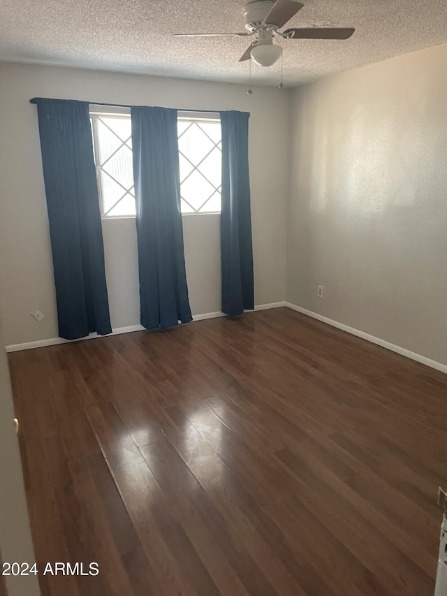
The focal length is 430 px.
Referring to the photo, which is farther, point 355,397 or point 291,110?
point 291,110

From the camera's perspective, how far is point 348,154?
3.94 metres

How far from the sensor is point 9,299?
147 inches

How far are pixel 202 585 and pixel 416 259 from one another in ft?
9.23

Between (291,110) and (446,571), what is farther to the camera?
(291,110)

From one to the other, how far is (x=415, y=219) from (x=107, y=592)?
3153 mm

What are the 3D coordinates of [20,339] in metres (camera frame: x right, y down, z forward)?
(-1.84, 0.38, 3.87)

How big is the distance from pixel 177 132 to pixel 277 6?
224cm

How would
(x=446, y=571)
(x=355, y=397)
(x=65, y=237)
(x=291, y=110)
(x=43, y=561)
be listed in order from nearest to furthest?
(x=446, y=571), (x=43, y=561), (x=355, y=397), (x=65, y=237), (x=291, y=110)

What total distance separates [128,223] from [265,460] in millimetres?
2681

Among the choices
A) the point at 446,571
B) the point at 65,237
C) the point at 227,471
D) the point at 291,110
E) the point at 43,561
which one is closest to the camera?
the point at 446,571

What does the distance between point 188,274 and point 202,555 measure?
310 cm

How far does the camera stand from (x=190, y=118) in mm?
4207

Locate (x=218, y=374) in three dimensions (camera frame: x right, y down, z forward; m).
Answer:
(-0.04, 0.59, 3.31)

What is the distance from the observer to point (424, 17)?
2477 millimetres

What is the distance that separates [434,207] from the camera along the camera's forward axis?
3221 mm

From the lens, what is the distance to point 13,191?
3.62 m

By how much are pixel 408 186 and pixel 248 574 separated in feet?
9.74

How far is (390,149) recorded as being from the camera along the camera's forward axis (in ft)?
11.5

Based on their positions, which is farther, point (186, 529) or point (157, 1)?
point (157, 1)

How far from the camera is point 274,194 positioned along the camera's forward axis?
4.79 metres

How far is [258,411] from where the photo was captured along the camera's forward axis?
275 centimetres

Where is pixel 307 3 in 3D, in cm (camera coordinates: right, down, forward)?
(46, -160, 233)
